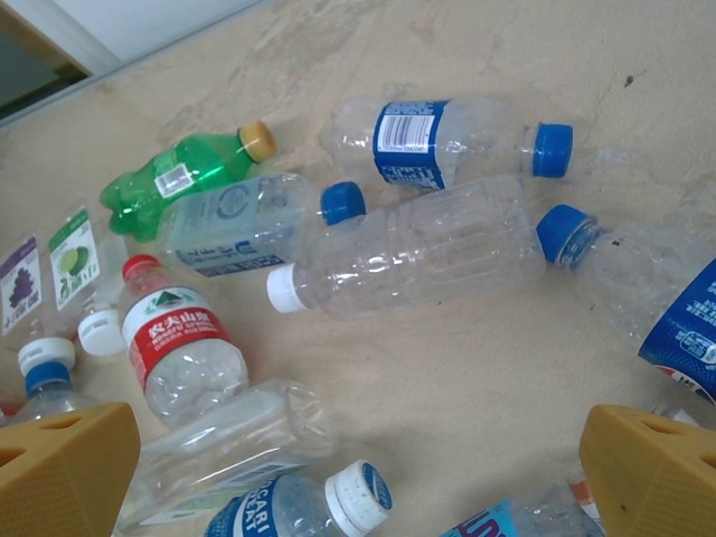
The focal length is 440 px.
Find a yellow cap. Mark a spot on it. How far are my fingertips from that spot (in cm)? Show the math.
Where the fingertips would meet: at (358, 424), depth ≈ 9.4 cm
Yellow cap: at (257, 139), depth ≈ 35.0 cm
Ahead = object depth - fingertip depth = 35.0 - 9.4 = 25.6 cm
Right of the fingertips ≈ -7.8 cm
Down from the fingertips ≈ -13.5 cm
Total distance = √(ahead² + right² + down²) = √(25.6² + (-7.8)² + (-13.5)²) = 30.0 cm
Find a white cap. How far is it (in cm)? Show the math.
Pixel: (359, 498)
Opposite edges: (331, 516), (385, 483)
Apparent size = √((385 - 331)² + (516 - 483)²) = 63 px
Physical size ≈ 3.2 cm
Distance from the camera = focal length × physical size / apparent size = 440 × 3.2 / 63 = 22.3 cm
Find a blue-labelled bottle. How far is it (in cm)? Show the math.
Pixel: (644, 274)
Opposite edges: (614, 330), (681, 232)
Apparent size = √((681 - 614)² + (330 - 232)²) = 119 px
Physical size ≈ 5.0 cm
Distance from the camera = focal length × physical size / apparent size = 440 × 5.0 / 119 = 18.5 cm
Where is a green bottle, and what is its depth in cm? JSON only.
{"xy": [203, 162], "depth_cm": 35.1}
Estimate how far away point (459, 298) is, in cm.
24.5
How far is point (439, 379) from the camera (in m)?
0.26
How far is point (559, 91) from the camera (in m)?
0.30
